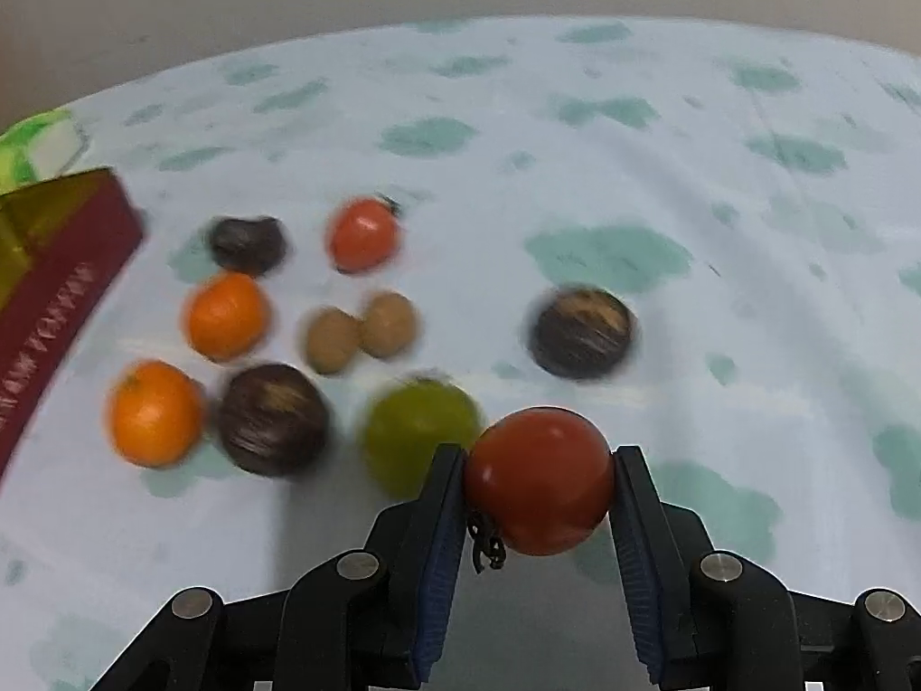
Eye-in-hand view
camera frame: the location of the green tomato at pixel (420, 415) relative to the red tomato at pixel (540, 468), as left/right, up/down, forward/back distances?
3.3 centimeters to the left, 0.2 centimeters up and 4.5 centimeters forward

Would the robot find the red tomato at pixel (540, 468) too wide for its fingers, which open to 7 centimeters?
no

